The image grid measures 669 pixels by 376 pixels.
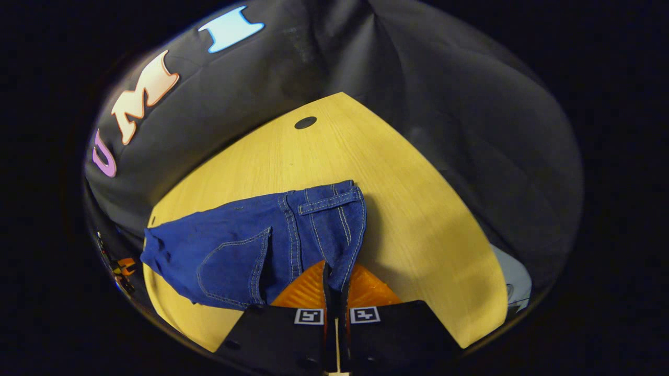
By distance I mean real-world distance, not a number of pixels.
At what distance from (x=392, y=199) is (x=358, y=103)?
1.044 feet

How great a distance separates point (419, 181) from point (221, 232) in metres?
0.297

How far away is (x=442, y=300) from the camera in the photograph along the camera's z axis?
10.3 cm

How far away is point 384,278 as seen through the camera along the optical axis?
13.9cm

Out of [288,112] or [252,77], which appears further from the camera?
[288,112]

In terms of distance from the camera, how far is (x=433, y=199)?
17.5 centimetres

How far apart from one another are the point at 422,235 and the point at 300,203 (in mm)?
146

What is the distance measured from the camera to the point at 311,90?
1.356ft

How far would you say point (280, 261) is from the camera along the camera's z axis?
0.541 feet

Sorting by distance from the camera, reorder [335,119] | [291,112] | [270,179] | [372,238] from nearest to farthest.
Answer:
1. [372,238]
2. [270,179]
3. [335,119]
4. [291,112]

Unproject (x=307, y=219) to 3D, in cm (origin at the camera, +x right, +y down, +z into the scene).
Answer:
(-3.1, 3.4, 18.5)

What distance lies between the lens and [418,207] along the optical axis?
0.176 metres

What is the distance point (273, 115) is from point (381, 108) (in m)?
0.373

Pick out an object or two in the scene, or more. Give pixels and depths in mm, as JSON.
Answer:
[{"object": "bench", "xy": [418, 219], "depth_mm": 167}, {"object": "jeans", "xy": [261, 245], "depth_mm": 183}]

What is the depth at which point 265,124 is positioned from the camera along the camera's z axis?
0.444 m

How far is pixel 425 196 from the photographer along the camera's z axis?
18.1cm

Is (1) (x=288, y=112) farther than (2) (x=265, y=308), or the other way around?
(1) (x=288, y=112)

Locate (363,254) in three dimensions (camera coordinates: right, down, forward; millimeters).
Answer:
(29, 72, 161)
